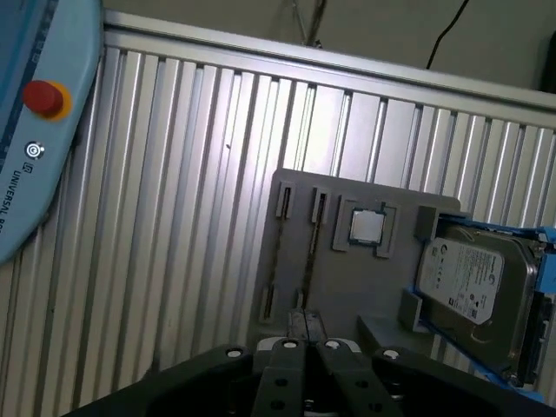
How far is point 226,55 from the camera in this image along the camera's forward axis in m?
0.355

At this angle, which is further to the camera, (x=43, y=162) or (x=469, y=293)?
(x=43, y=162)

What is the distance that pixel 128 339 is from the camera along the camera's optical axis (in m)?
0.373

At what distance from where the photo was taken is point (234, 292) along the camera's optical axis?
1.226 ft

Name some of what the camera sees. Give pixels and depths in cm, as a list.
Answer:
- red button (44,98): 30.3 cm
- small square chip (366,226): 35.5 cm
- grey holder (347,287): 37.0 cm
- thin dark strip (310,258): 36.2 cm

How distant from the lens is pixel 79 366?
375 millimetres

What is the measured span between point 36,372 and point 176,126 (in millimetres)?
310

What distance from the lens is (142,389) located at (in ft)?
0.277

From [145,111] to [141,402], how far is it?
33.3cm

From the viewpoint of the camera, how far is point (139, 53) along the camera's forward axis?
353 millimetres

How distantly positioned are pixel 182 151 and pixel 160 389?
0.307 m

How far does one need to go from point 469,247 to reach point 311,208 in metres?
0.150

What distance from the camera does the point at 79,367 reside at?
0.375m

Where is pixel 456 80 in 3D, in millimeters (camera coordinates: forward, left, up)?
(365, -191, 142)

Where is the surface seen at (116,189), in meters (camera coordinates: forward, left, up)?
(0.361, 0.171, 0.024)

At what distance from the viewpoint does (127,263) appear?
36.7 cm

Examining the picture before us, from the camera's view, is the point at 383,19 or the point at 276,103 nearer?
the point at 276,103

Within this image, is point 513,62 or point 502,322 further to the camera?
point 513,62
